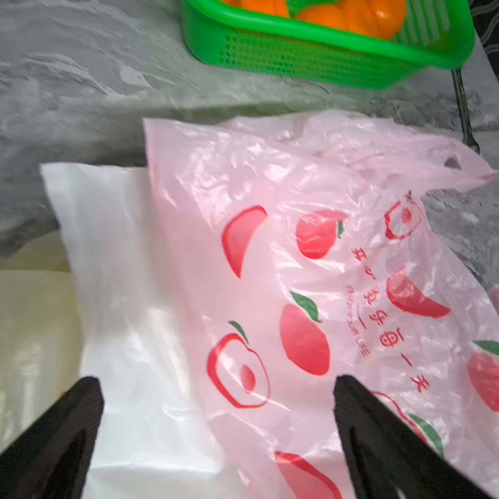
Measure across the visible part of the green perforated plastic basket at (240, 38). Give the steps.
True size: about 34.5 cm
Edges: (186, 44), (473, 44)
Size in the image = 473 - 186 = 287 px
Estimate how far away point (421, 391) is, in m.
0.235
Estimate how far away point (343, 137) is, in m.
0.236
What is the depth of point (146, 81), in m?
0.310
